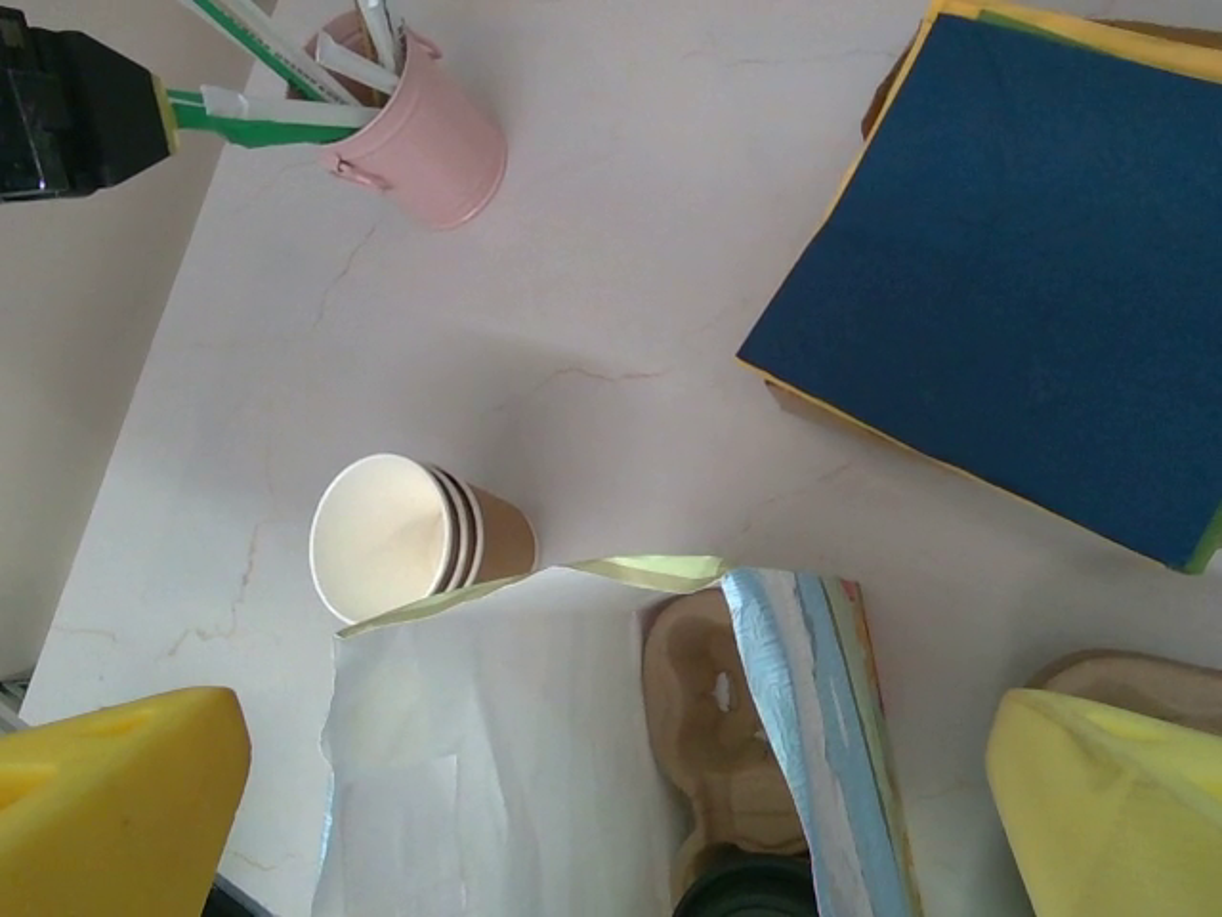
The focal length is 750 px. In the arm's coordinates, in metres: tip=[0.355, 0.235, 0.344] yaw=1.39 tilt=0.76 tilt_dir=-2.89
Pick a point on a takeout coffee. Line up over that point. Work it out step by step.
Takeout coffee: pixel (749, 891)
Going straight down, the gripper lands at: (733, 685)
Error right in the picture ≈ -0.032 m, after correcting for the viewing angle (in raw pixels, the point is right of the landing spot)
Error up in the picture ≈ -0.092 m
Picture right, in the arm's axes = (cos(yaw), sin(yaw)) = (cos(1.39), sin(1.39)) = (0.180, 0.984)
Picture up, in the arm's axes = (-sin(yaw), cos(yaw)) = (-0.984, 0.180)
Move = error right · picture right + error up · picture up = -0.032 · (0.180, 0.984) + (-0.092) · (-0.984, 0.180) = (0.085, -0.048) m
Goal = tip + move = (0.355, 0.235) + (0.085, -0.048) = (0.440, 0.187) m
Length of the move = √(0.085² + (-0.048)²) = 0.098 m
Lined up to begin with (within 0.02 m)? 0.098 ≥ 0.02, so no
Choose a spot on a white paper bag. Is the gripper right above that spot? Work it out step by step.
White paper bag: pixel (497, 765)
Going straight down, the gripper lands at: (733, 685)
Error right in the picture ≈ -0.101 m
Error up in the picture ≈ -0.037 m
Picture right, in the arm's axes = (cos(yaw), sin(yaw)) = (cos(1.39), sin(1.39)) = (0.180, 0.984)
Picture up, in the arm's axes = (-sin(yaw), cos(yaw)) = (-0.984, 0.180)
Move = error right · picture right + error up · picture up = -0.101 · (0.180, 0.984) + (-0.037) · (-0.984, 0.180) = (0.018, -0.106) m
Goal = tip + move = (0.355, 0.235) + (0.018, -0.106) = (0.373, 0.129) m
Length of the move = √(0.018² + (-0.106)²) = 0.108 m
Lined up (within 0.02 m)? 0.108 ≥ 0.02, so no
